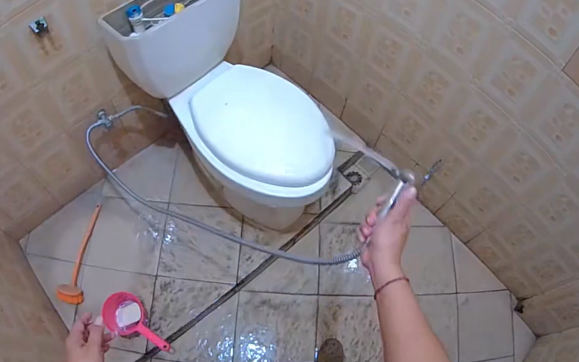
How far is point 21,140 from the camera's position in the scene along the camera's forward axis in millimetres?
978

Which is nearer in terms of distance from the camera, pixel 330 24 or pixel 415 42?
pixel 415 42

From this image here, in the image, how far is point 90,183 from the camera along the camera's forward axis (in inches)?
53.71

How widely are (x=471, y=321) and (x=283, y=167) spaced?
1052 millimetres

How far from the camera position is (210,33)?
3.569ft

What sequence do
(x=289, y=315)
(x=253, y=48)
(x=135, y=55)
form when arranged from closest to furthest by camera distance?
1. (x=135, y=55)
2. (x=289, y=315)
3. (x=253, y=48)

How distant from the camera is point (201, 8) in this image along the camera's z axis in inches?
37.67

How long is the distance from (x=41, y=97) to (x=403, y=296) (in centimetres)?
110.1

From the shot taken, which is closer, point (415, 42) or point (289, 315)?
point (415, 42)

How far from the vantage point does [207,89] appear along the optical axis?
3.788 ft

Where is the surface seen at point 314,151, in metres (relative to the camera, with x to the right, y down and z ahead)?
(0.073, -0.084, 1.084)

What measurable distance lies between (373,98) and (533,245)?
85.7 centimetres

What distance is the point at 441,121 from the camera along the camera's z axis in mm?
1238

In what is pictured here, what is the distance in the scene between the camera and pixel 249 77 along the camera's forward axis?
3.812ft

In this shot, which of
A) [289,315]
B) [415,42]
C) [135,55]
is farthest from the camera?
[289,315]

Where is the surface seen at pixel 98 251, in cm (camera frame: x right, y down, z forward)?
(-72.0, 27.6, 127.0)

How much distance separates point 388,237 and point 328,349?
0.910m

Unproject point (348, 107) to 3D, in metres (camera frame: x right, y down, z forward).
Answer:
(0.259, -0.316, 1.582)

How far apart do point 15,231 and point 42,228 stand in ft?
0.398

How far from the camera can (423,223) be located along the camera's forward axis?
1592 millimetres

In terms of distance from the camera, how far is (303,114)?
3.647 ft

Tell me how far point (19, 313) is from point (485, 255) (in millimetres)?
1728

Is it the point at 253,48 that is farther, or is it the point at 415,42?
the point at 253,48
